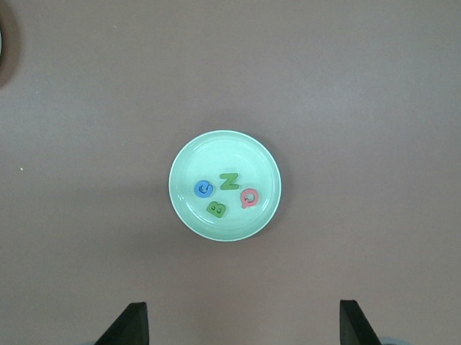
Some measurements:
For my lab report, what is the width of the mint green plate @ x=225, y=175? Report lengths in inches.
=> The width across the mint green plate @ x=225, y=175 works out to 7.7 inches.
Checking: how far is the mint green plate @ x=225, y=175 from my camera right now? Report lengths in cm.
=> The mint green plate @ x=225, y=175 is at a depth of 59.1 centimeters.
